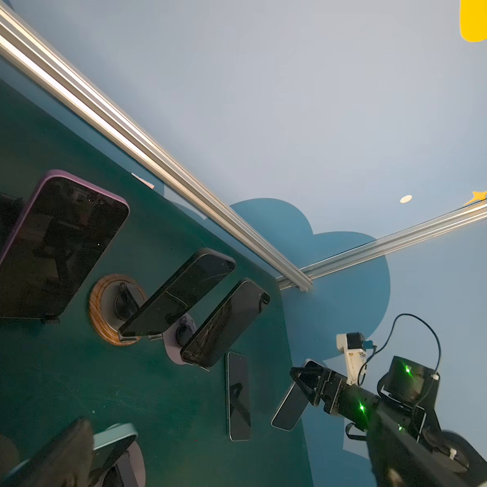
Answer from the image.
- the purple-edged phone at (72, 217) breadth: 7.1 centimetres
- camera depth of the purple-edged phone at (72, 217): 21.6 centimetres
